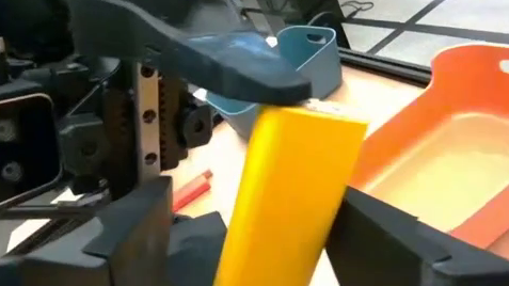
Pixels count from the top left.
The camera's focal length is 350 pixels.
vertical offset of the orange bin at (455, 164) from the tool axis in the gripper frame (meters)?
down: 0.094

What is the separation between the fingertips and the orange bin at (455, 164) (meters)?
0.316

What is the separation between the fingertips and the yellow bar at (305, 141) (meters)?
0.038

